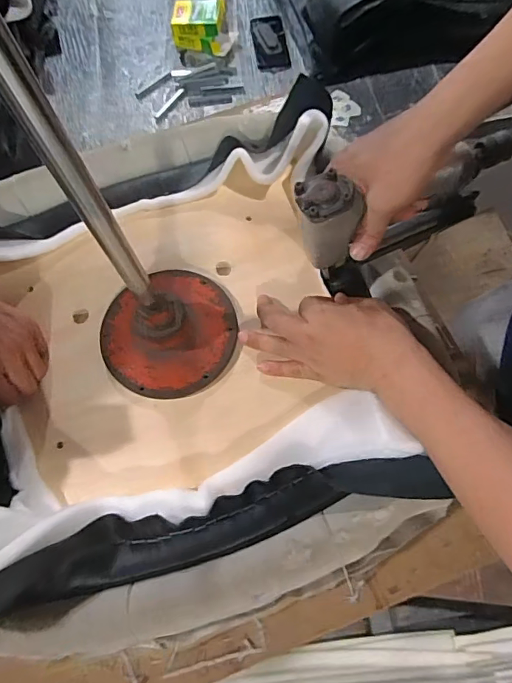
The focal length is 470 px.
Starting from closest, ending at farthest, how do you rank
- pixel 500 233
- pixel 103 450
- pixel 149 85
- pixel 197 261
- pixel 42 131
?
pixel 42 131, pixel 103 450, pixel 197 261, pixel 149 85, pixel 500 233

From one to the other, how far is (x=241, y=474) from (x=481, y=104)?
364mm

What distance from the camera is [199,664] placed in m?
0.44

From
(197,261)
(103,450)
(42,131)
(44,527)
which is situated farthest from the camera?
(197,261)

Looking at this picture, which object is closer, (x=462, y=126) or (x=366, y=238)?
(x=462, y=126)

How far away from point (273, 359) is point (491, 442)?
220 millimetres

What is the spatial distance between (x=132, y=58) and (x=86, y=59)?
4.44 inches

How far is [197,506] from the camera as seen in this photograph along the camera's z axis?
1.400 feet

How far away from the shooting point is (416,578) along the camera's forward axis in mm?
460

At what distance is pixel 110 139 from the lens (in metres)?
1.09

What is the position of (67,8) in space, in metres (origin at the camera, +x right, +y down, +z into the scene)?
(-0.484, -0.855, 1.236)

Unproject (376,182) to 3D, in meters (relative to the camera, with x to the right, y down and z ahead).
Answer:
(0.102, -0.132, 0.397)

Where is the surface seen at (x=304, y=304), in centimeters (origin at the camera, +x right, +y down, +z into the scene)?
(5.2, -3.7, 49.2)

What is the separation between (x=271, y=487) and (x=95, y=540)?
0.17m

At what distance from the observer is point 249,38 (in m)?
1.15

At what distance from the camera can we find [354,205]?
0.42m

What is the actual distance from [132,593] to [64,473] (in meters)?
0.13

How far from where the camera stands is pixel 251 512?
0.44 meters

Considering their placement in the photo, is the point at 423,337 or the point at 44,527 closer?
the point at 44,527

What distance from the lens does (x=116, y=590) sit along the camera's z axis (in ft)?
1.39

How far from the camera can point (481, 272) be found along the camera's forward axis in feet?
4.69

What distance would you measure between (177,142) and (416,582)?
0.57 m
